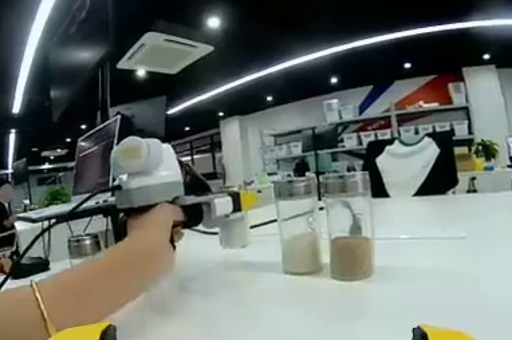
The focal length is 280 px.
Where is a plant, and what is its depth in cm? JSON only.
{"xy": [485, 150], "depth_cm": 224.0}
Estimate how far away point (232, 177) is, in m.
5.73
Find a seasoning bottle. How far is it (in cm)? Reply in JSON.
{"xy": [345, 190], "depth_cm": 30.2}
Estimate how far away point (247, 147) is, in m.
5.80
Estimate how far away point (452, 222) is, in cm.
48.6
